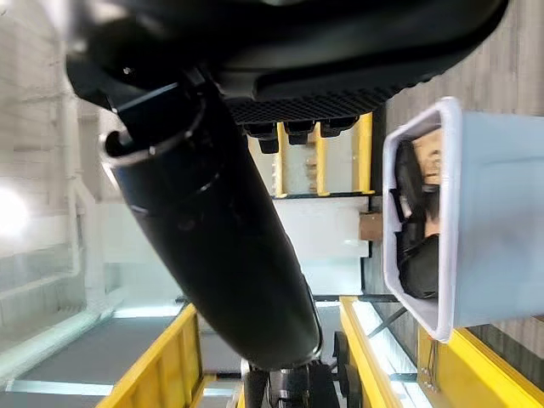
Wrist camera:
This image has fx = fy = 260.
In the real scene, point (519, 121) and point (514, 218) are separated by 20 centimetres, point to point.
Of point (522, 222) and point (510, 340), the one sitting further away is point (510, 340).
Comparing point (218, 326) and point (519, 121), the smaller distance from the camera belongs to point (218, 326).
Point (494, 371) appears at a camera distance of 75 centimetres.
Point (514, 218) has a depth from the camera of 53 centimetres.
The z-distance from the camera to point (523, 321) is 88 centimetres.
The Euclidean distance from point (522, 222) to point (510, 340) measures 72 centimetres.
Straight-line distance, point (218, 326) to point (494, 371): 106 centimetres.
